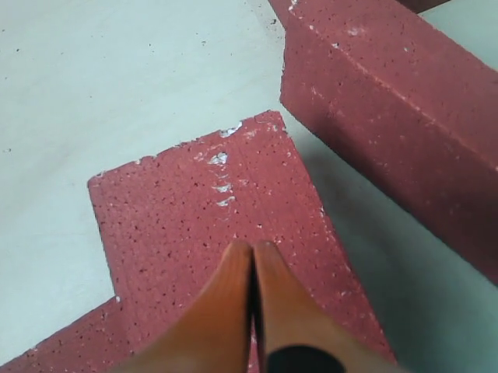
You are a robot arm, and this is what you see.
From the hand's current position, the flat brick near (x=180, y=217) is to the left.
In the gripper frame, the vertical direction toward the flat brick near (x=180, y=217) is down.
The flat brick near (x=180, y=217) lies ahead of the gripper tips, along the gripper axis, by 87 millimetres.
